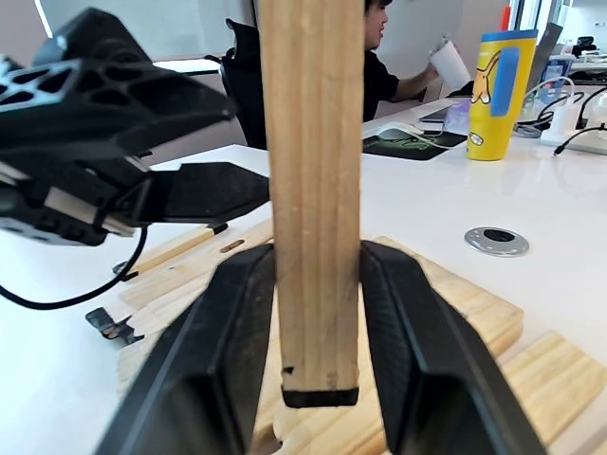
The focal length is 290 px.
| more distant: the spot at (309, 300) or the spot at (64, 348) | the spot at (64, 348) |
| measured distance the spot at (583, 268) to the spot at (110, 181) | 36.1 centimeters |
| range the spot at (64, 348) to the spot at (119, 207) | 17.9 centimeters |
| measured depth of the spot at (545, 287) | 23.9 centimeters |
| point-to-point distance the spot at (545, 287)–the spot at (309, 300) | 24.5 centimeters |
